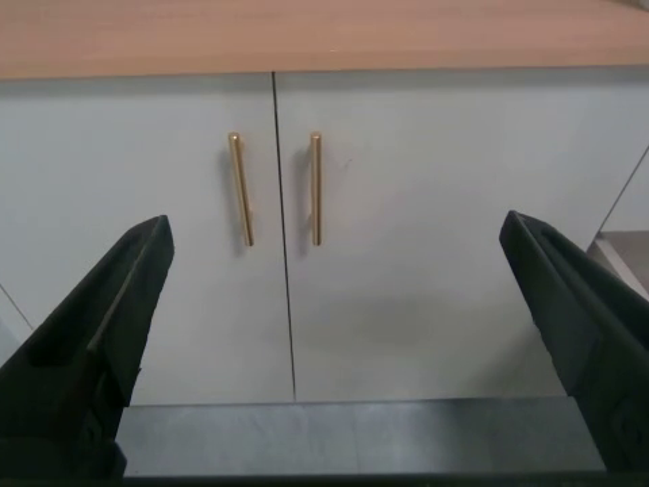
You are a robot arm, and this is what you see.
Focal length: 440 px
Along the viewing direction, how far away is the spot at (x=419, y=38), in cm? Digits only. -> 36.8
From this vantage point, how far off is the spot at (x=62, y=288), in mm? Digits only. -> 555
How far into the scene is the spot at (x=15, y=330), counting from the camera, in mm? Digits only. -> 617
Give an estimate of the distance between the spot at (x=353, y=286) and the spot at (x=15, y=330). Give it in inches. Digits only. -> 19.4
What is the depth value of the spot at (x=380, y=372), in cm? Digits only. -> 73.2
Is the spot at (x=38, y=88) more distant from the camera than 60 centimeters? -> No
